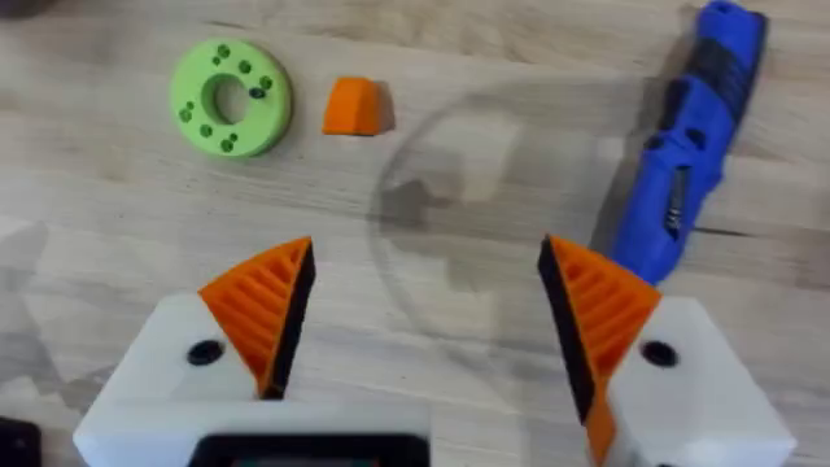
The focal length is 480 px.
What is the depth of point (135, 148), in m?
0.39
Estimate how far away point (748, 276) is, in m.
0.37
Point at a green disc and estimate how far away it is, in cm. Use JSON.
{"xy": [223, 59], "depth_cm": 35.1}
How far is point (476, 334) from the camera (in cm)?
39.6
